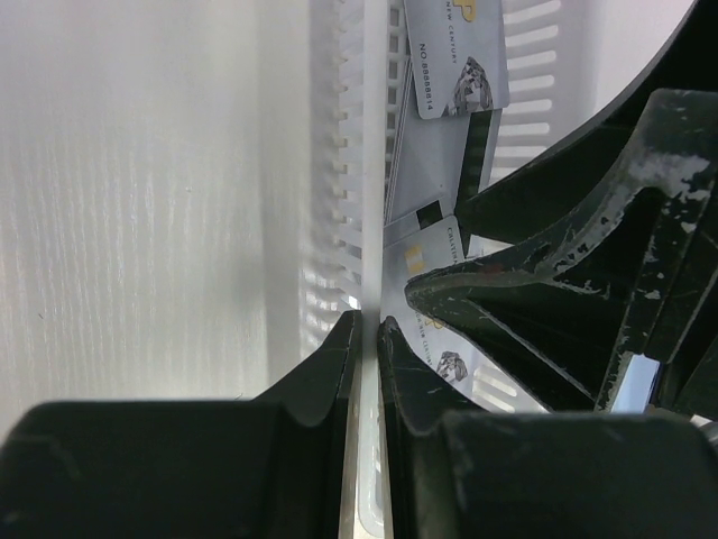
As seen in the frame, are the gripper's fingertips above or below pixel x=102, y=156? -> In the frame, the gripper's fingertips are below pixel x=102, y=156.
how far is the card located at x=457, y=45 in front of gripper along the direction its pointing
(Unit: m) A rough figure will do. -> The card located at x=457, y=45 is 0.11 meters ahead.
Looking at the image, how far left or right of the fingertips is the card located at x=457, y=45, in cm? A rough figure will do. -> Should be 4 centimeters right.
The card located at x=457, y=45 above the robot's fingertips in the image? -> Yes.
